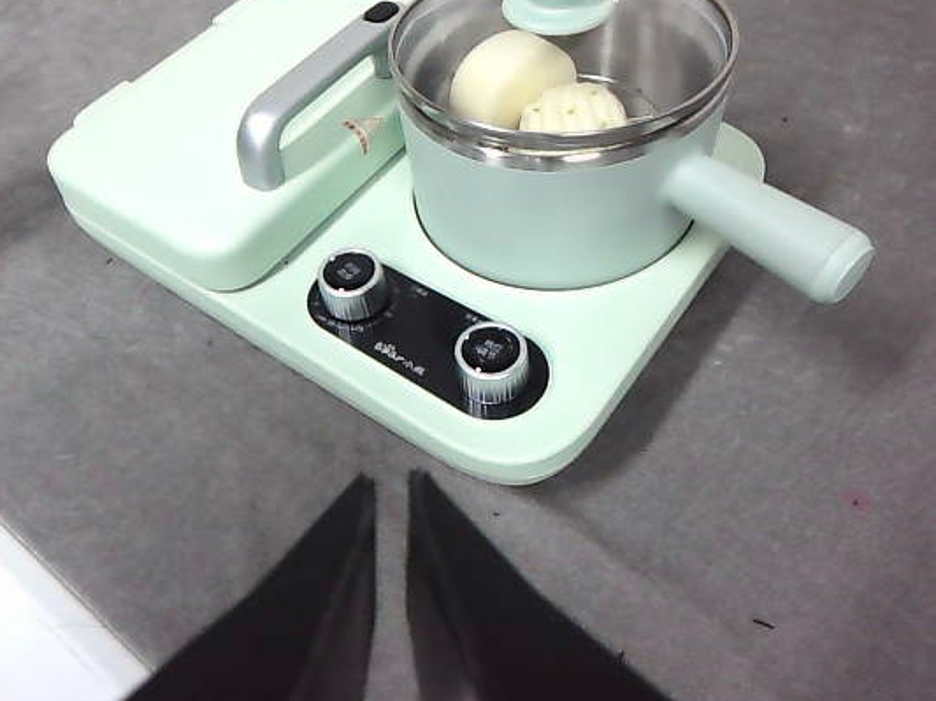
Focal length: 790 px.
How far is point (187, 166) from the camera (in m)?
0.44
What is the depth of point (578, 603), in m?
0.35
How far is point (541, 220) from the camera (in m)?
0.35
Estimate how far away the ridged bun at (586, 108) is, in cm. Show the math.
True size ~ 4.6 cm
Edges: (525, 108), (624, 108)
Size in the image = 624 - 525 = 99 px
Distance from the camera = focal length * true size / size in the image = 790 * 4.6 / 99 = 36.7 cm
